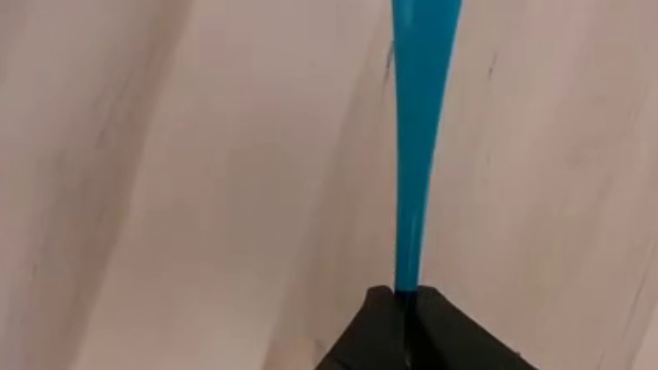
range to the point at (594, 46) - 131 millimeters.
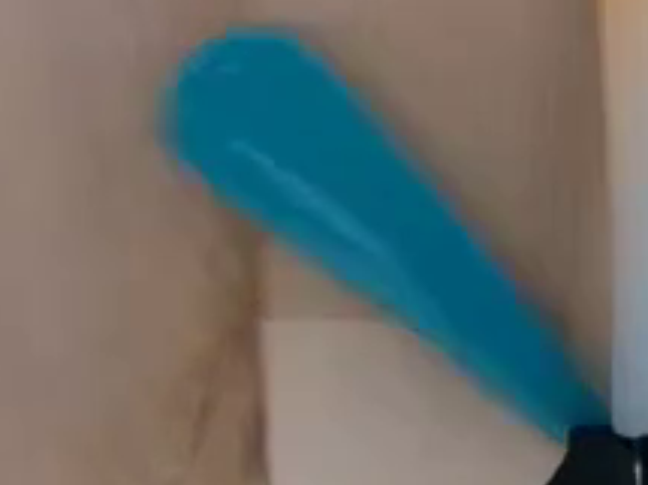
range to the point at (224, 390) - 116 millimeters.
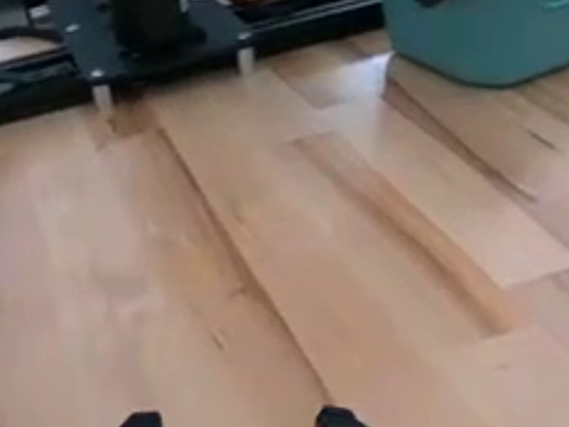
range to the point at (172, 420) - 303 millimeters.
